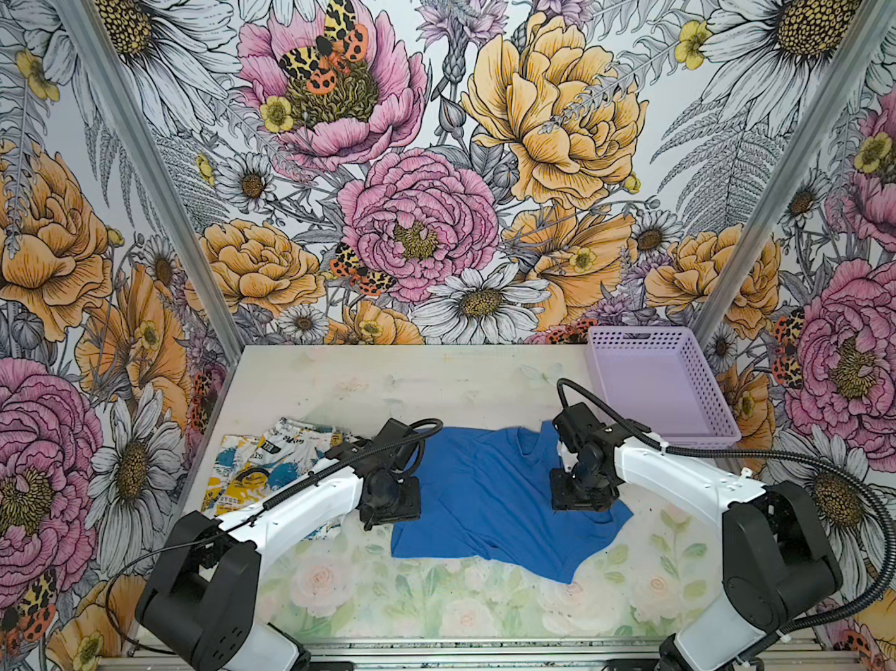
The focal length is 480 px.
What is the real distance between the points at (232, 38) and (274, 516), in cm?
76.1
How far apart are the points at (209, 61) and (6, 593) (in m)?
0.841
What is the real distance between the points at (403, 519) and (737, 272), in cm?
90.8
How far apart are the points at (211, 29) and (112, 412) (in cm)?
64.0
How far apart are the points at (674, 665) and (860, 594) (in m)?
0.295
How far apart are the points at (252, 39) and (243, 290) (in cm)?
52.1
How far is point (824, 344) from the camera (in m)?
0.858
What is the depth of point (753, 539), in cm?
45.9
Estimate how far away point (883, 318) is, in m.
0.742
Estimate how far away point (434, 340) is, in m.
1.264
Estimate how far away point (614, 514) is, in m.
0.923
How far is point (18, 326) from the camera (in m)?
0.634
